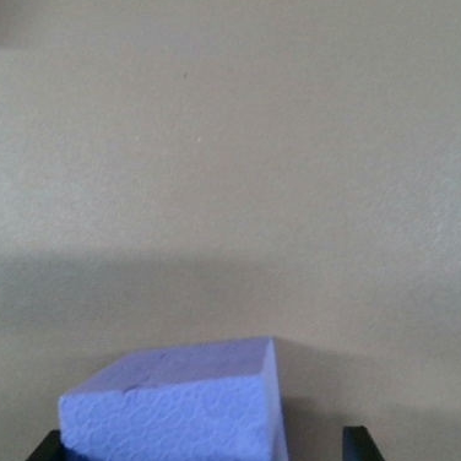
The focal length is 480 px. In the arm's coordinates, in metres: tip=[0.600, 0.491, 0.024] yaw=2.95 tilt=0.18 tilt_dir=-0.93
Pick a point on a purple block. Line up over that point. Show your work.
Purple block: pixel (174, 438)
Spot straight below the gripper: (210, 435)
Gap right in the picture ~ -0.003 m
Gap up in the picture ~ 0.011 m
Picture right, in the arm's axes = (cos(yaw), sin(yaw)) = (cos(2.95), sin(2.95)) = (-0.982, 0.190)
Picture up, in the arm's axes = (-sin(yaw), cos(yaw)) = (-0.190, -0.982)
Move = gap right * picture right + gap up * picture up = -0.003 * (-0.982, 0.190) + 0.011 * (-0.190, -0.982) = (0.001, -0.011) m
Goal = tip + move = (0.600, 0.491) + (0.001, -0.011) = (0.601, 0.480) m
Distance to move = sqrt(0.001**2 + (-0.011)**2) = 0.011 m
Already lined up (within 0.02 m)? 0.011 < 0.02, so yes
